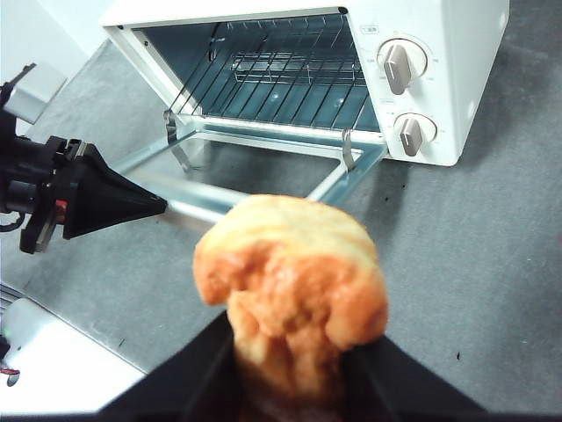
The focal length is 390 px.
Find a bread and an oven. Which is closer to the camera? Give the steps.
Bread: pixel (290, 290), depth ≈ 8.0 cm
Oven: pixel (457, 79), depth ≈ 29.7 cm
Compare the depths: 8.0 < 29.7
Answer: bread
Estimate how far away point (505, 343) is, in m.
0.306
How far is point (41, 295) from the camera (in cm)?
53.8
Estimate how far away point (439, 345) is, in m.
0.324
